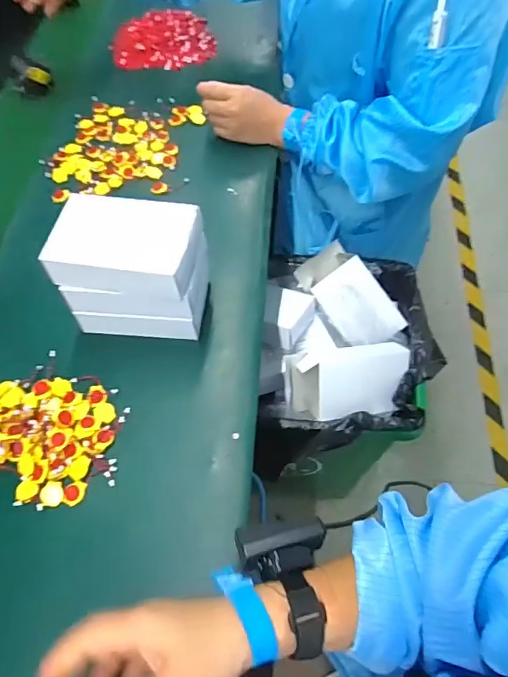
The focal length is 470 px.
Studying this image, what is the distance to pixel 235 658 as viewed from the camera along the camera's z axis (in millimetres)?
296

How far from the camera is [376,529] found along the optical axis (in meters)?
0.362

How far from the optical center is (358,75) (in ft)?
2.109

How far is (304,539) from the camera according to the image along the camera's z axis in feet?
1.172

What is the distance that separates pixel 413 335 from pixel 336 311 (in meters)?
0.121

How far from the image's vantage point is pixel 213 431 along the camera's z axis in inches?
18.79

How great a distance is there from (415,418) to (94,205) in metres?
0.473

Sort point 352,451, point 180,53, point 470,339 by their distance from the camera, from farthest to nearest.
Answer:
point 470,339
point 352,451
point 180,53

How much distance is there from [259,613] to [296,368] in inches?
14.79

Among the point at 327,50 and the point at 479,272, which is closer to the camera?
the point at 327,50

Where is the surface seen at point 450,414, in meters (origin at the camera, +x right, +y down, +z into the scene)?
(0.547, 0.216, 1.310)

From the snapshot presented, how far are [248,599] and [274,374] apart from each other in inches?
14.99

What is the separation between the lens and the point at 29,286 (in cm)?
59.8

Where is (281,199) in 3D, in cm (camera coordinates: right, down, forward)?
(5.0, -25.5, 89.5)

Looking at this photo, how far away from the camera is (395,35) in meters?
0.574

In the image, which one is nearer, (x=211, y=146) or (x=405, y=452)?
(x=211, y=146)

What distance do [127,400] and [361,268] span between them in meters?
0.427

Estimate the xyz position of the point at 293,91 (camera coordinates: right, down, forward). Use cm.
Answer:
(6.0, -38.3, 76.3)

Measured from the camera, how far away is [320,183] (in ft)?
2.810

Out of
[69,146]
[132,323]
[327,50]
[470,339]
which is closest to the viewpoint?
[132,323]

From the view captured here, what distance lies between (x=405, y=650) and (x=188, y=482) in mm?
230

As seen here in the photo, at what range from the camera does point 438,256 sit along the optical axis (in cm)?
146.4

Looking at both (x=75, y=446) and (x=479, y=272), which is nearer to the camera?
(x=75, y=446)
